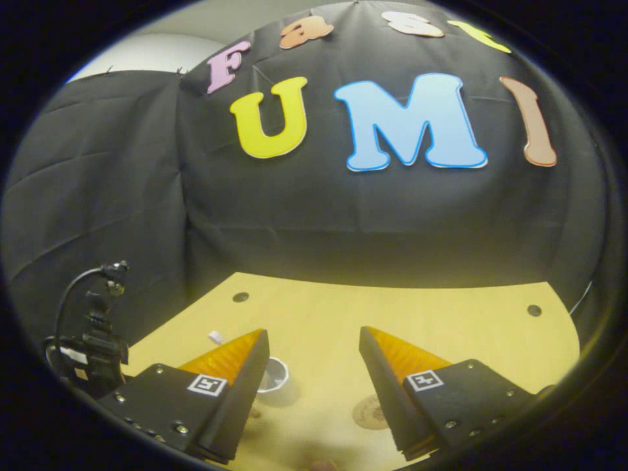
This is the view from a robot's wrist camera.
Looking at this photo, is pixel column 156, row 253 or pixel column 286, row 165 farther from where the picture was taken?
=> Pixel column 156, row 253.
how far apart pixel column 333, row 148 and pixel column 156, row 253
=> Approximately 0.848 m.
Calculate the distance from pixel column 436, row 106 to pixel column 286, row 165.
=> Approximately 0.471 m.
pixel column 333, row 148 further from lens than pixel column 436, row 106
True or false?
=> True.
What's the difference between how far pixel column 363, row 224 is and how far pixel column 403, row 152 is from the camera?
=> Approximately 0.106 m.
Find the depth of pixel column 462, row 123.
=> Approximately 0.339 m.
